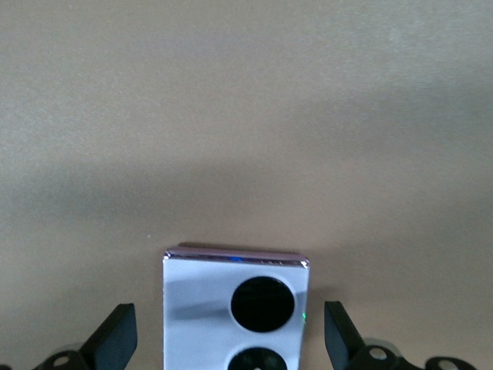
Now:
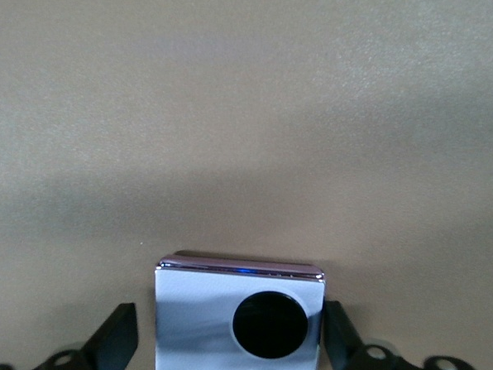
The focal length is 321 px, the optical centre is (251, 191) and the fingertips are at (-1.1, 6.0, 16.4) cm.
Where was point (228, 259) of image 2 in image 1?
[226, 249]
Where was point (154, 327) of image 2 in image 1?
[161, 310]
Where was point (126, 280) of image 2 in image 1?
[134, 268]
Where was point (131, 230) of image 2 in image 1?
[139, 224]
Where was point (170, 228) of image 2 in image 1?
[174, 221]
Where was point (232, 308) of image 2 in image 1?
[230, 291]
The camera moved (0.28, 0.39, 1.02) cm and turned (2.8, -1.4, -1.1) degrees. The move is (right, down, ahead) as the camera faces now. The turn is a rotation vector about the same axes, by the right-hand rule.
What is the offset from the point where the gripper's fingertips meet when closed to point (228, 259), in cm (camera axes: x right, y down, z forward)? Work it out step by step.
In image 1: (226, 249)
Lens distortion: small
Corrected for the turn = (226, 249) rotated by (-2.8, 1.4, 1.1) degrees = (232, 265)
Shift in y = 265 - 259 = 6 px, too small to triangulate
Depth by eye ≈ 14.4 cm
Right of the camera = (x - centre x) · depth / focal length = (228 - 251) · 14.4 / 321 = -1.0 cm
Down from the camera = (y - centre y) · depth / focal length = (259 - 191) · 14.4 / 321 = 3.1 cm
Offset = (right, down, depth) - fingertips = (-1.0, 3.1, 14.4) - (-1.1, 6.0, 16.4) = (0.1, -2.9, -2.0) cm
Between the fingers? no
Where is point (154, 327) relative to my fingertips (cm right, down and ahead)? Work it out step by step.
In image 1: (161, 310)
Lens distortion: small
Corrected for the turn = (161, 310) rotated by (-2.8, 1.4, 1.1) degrees = (165, 326)
Shift in x = 165 - 154 = 11 px
Pixels from centre = 165 - 251 = -86 px
Depth = (focal length · move right - pixels from centre · move ahead) / shift = (321 · 0.28 - (-86) · 1.02) / 11 = (89.88 - (-87.72)) / 11 = 177.6 / 11 = 16.1 cm
Right of the camera = (x - centre x) · depth / focal length = (154 - 251) · 16.1 / 321 = -4.9 cm
Down from the camera = (y - centre y) · depth / focal length = (327 - 191) · 16.1 / 321 = 6.8 cm
Offset = (right, down, depth) - fingertips = (-4.9, 6.8, 16.1) - (-1.1, 6.0, 16.4) = (-3.8, 0.8, -0.3) cm
Between the fingers? maybe
